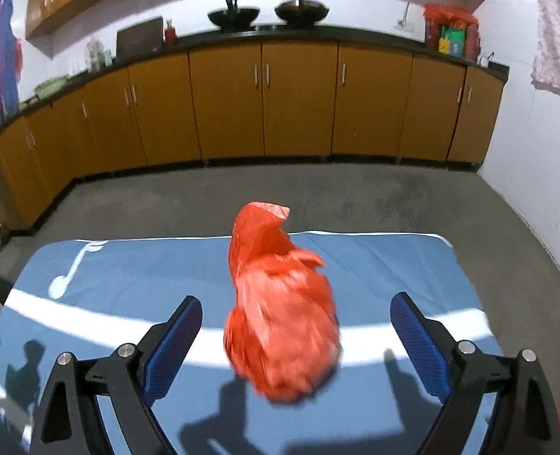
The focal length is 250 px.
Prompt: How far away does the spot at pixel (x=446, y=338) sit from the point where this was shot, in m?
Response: 0.069 meters.

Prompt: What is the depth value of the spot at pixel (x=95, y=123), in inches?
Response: 46.6 inches.

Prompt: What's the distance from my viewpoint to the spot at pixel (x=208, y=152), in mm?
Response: 1388 millimeters.

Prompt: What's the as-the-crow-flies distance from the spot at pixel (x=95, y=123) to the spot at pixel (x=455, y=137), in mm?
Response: 2326 millimeters.

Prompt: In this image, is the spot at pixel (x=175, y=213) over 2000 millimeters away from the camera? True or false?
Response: False.

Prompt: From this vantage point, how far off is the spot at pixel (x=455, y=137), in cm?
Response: 124.4 centimeters.

